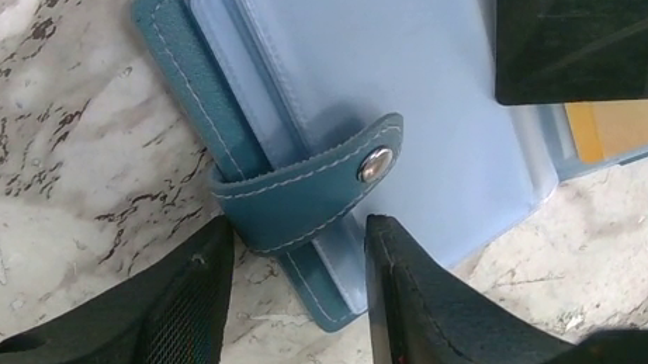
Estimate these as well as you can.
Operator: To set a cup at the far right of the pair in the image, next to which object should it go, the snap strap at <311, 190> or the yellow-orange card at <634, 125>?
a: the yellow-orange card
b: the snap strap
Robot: a
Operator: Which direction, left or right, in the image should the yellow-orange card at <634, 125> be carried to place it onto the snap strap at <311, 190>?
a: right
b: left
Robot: b
